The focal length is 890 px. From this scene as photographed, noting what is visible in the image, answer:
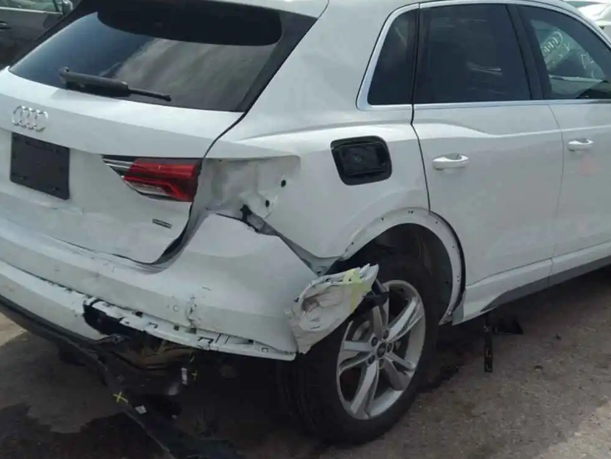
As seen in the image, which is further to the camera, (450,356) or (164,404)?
(450,356)

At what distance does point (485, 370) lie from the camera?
4.50 metres

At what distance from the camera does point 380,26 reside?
3.66 meters

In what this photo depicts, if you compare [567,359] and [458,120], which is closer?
[458,120]

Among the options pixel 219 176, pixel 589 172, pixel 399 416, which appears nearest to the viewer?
pixel 219 176

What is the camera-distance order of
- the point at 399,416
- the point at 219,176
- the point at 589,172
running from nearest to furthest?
the point at 219,176
the point at 399,416
the point at 589,172

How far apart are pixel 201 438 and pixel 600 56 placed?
3.18 metres

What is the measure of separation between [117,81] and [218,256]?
0.83 metres

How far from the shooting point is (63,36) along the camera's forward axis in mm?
3902

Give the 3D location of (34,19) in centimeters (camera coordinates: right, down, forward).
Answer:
(-301, -232, 1013)

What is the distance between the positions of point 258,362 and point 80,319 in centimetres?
67

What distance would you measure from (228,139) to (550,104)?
6.71ft

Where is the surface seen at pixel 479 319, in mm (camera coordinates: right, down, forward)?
(1021, 526, 5174)

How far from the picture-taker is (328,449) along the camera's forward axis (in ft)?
12.1

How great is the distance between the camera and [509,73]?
430 cm

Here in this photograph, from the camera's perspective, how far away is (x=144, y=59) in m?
3.46

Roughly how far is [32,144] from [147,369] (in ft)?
3.32

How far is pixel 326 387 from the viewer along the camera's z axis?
3.39m

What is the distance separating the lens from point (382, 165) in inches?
136

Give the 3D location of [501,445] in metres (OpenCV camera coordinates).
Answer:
(0.85, 0.94, 3.80)

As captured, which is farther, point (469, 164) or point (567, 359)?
point (567, 359)

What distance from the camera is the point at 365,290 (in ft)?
10.6

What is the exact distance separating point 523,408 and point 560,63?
180 cm
